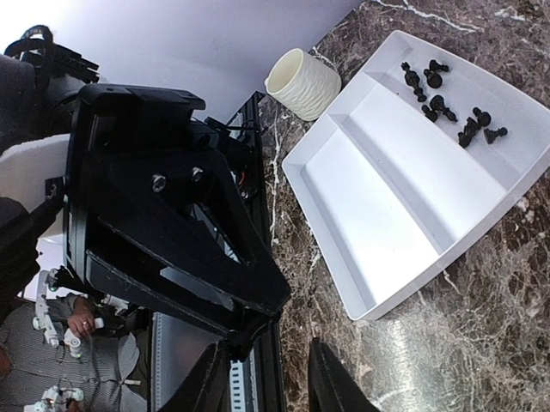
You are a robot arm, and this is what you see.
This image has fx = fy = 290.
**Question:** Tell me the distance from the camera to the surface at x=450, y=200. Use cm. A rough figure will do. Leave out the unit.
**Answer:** 25

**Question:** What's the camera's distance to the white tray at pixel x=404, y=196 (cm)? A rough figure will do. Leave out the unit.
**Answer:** 29

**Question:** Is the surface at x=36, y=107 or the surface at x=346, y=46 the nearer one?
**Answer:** surface at x=36, y=107

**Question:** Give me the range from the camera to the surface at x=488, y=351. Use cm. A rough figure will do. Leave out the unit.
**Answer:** 18

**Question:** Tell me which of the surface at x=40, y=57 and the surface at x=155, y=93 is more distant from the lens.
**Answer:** surface at x=40, y=57

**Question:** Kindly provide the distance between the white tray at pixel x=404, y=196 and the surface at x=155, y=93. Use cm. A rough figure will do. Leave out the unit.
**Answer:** 27

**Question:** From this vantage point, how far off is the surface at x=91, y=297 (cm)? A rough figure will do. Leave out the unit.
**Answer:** 92

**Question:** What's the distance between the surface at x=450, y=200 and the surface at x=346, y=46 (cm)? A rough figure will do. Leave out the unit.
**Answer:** 36

